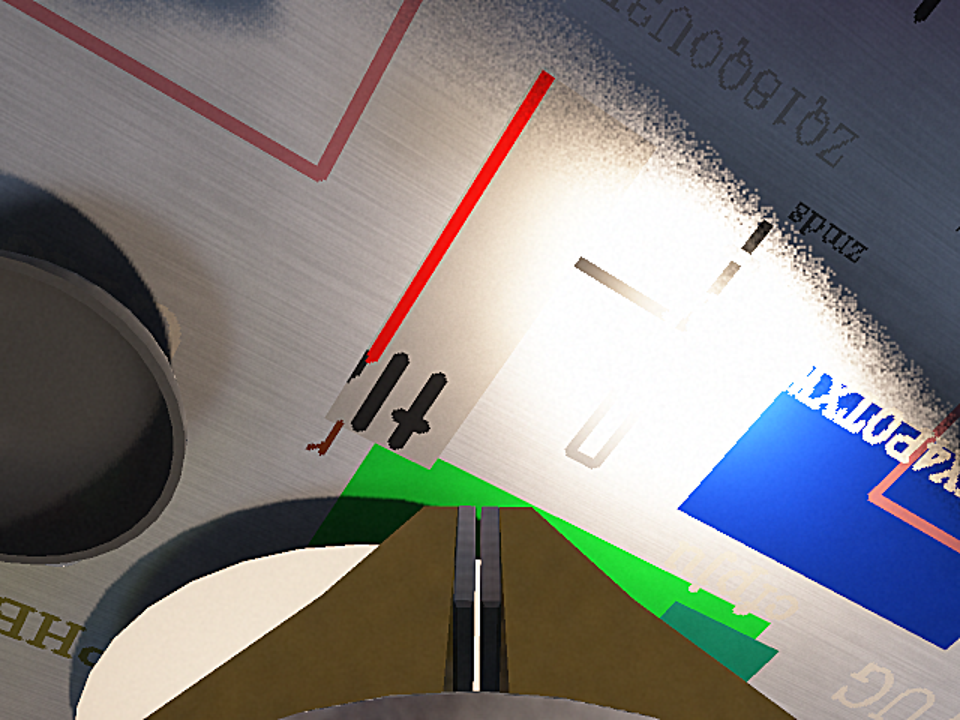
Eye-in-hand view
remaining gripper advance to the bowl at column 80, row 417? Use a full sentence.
The fingertips would draw even with the bowl at column 80, row 417 after a forward move of 12 cm.
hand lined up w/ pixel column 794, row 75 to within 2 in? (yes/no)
no
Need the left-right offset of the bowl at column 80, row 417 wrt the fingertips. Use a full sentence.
The left/right displacement of the bowl at column 80, row 417 relative to the tool tip is 12 cm to the left.
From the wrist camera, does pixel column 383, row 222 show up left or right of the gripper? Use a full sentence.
In the photo, pixel column 383, row 222 is found to the left of the gripper.
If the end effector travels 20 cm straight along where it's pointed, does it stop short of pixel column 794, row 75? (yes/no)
no
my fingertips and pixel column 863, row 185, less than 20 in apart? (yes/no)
yes
